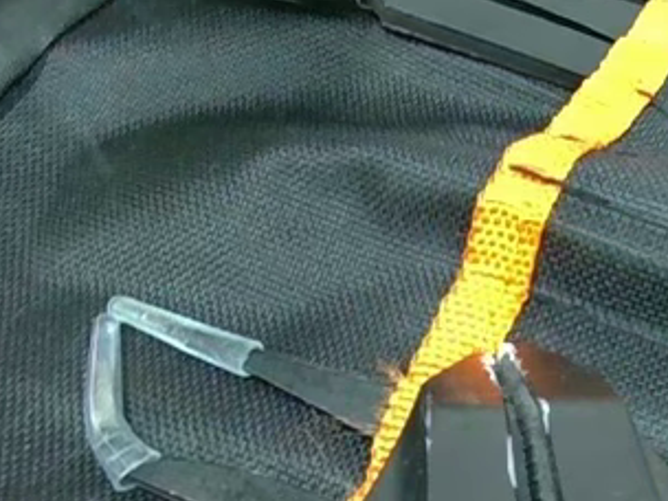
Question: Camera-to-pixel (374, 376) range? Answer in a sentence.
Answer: The z-distance from the camera to pixel (374, 376) is 10.6 cm.

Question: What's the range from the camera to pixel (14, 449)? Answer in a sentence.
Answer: Pixel (14, 449) lies at roughly 10.7 cm from the camera.

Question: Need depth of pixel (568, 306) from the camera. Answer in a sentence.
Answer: The camera is separated from pixel (568, 306) by 10.7 cm.

